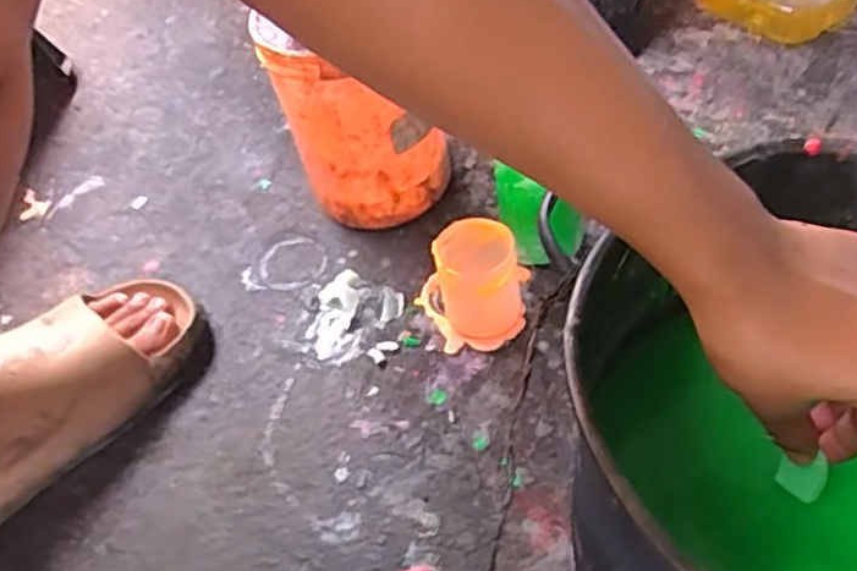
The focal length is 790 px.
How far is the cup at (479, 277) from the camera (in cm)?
59.9
